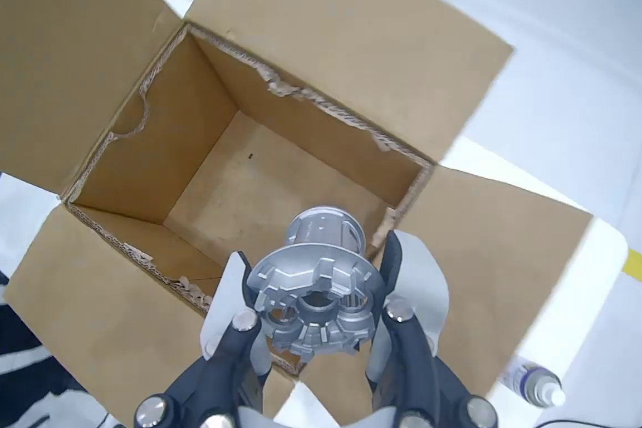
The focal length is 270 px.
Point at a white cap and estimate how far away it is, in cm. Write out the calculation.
Location: (552, 395)
Opposite edges: (540, 382), (562, 404)
Apparent size = √((562 − 540)² + (404 − 382)²) = 31 px
Real size ≈ 3.1 cm
Distance from the camera = focal length × real size / apparent size = 270 × 3.1 / 31 = 27.0 cm
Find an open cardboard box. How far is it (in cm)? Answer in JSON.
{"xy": [146, 129], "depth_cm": 31.4}
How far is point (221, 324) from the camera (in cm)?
9.0
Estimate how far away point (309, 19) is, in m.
0.244
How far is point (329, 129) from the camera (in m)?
0.288
